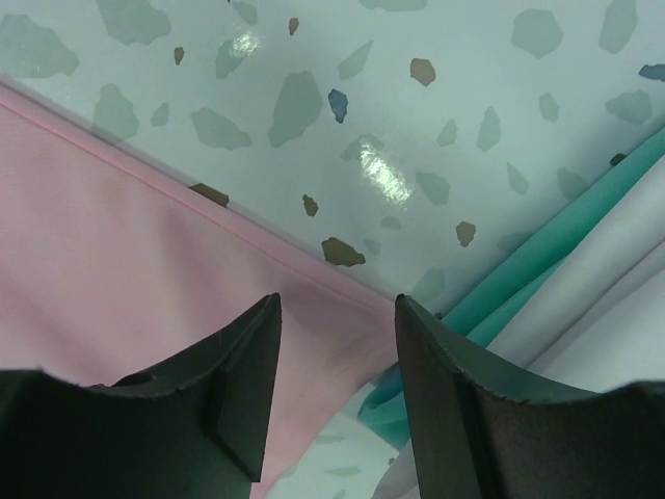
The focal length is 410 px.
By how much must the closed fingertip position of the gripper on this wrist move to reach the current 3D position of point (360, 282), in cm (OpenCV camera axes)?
(0.9, -0.7, 2.3)

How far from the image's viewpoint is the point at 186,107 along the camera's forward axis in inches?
5.38

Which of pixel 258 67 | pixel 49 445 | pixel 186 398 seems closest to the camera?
pixel 49 445

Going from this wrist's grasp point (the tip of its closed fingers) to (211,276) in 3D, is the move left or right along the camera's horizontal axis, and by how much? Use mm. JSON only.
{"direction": "left", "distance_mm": 50}

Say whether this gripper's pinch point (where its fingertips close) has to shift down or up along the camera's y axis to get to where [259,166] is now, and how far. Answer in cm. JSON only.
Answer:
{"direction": "up", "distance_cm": 5.0}

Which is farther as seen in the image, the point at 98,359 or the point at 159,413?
the point at 98,359

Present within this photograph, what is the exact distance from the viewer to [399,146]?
0.152 m

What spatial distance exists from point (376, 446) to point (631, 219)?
0.156 m

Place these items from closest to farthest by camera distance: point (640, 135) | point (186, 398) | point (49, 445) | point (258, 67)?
point (49, 445)
point (186, 398)
point (258, 67)
point (640, 135)

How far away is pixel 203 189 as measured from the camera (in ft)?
0.487

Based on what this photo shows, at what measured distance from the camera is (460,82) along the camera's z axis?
146 millimetres

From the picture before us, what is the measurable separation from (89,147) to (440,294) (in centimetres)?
14.6

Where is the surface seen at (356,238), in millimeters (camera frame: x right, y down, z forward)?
(6, -7, 164)

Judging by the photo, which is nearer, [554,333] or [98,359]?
[554,333]

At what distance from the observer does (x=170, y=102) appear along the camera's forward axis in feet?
0.444

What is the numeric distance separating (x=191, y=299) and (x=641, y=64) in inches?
7.73

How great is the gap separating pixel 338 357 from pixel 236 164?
0.312 feet

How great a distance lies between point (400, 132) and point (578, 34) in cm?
7.2

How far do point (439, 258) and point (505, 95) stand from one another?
2.66 inches

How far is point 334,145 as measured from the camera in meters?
0.149

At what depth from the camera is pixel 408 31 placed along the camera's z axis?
0.450 ft

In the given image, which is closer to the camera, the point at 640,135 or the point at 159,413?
the point at 159,413

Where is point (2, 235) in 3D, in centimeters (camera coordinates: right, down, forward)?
(-12.1, -0.7, 14.5)

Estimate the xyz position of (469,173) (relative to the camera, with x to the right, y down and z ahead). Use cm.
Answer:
(5.0, -3.3, 16.0)

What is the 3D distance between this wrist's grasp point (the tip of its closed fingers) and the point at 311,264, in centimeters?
2.4

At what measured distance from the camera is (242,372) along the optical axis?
92mm

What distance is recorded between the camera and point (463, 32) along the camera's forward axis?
0.458ft
